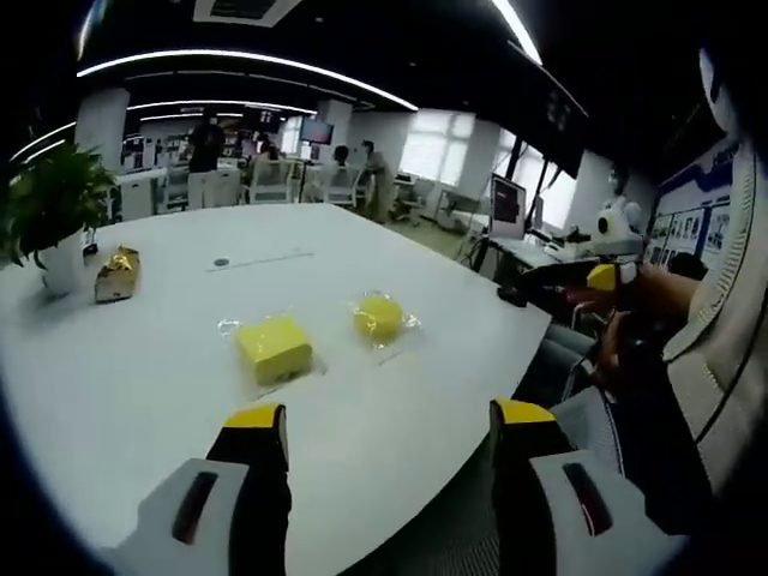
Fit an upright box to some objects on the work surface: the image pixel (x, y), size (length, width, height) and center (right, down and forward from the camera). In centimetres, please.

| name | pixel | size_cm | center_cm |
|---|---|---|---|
| yellow square block | [277, 348] | [8.4, 7.5, 4.2] | [-14.9, 8.6, 31.1] |

